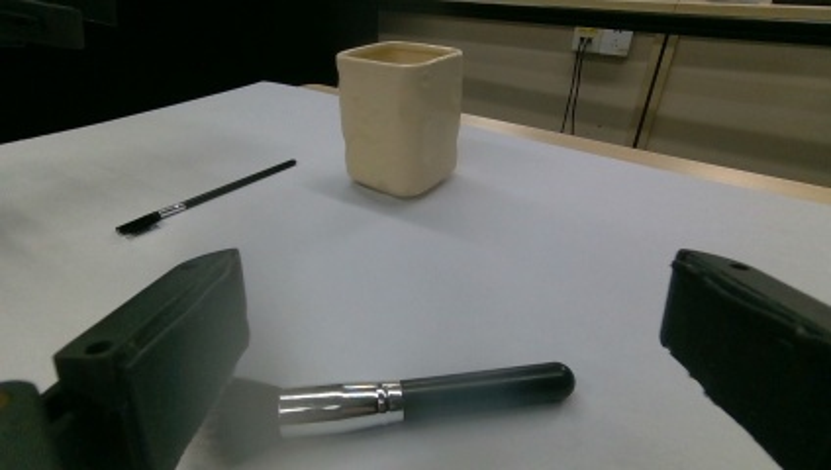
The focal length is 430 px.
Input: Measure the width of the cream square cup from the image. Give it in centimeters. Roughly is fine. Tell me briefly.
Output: About 10 centimeters across.
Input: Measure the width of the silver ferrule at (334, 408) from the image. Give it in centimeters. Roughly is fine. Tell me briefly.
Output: About 2 centimeters across.
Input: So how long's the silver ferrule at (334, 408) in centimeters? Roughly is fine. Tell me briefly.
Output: About 5 centimeters, I think.
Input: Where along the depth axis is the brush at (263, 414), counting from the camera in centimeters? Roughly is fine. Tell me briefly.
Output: Somewhere near 19 centimeters.
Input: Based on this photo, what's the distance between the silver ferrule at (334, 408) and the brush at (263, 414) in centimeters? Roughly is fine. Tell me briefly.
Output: Looks like 4 centimeters.
